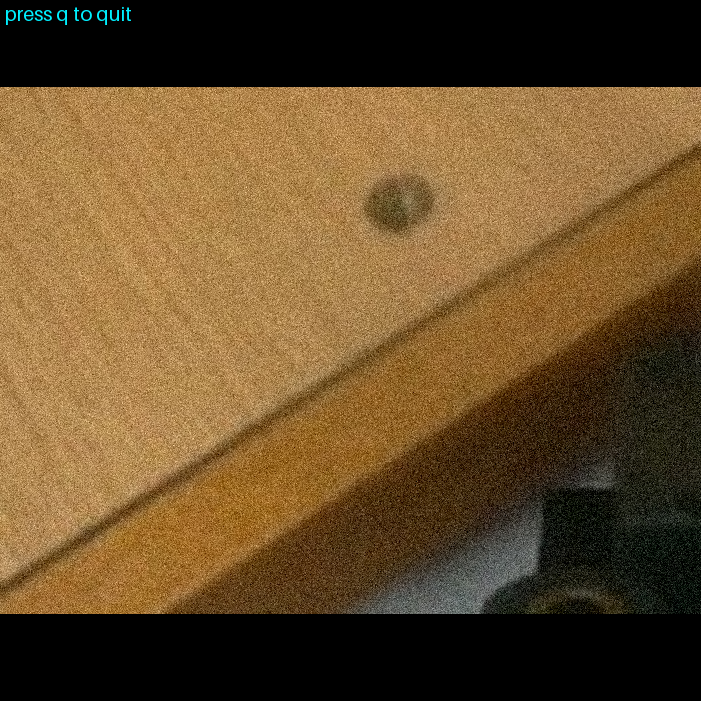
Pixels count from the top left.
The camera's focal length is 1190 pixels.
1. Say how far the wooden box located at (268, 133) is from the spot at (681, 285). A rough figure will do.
4 centimetres.
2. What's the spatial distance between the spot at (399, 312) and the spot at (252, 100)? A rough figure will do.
3 centimetres.
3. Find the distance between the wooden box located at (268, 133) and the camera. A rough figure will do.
12 centimetres.
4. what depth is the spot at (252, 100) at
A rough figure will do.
12 centimetres.
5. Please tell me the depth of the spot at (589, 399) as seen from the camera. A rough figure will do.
10 centimetres.
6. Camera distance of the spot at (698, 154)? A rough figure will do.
10 centimetres.
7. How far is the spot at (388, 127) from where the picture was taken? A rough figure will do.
11 centimetres.
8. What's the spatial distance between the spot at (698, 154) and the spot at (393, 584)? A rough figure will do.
5 centimetres.
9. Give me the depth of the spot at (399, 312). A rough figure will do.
10 centimetres.
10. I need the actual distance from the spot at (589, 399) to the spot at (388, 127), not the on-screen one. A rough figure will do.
3 centimetres.
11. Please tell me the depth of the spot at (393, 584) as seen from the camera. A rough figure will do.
11 centimetres.
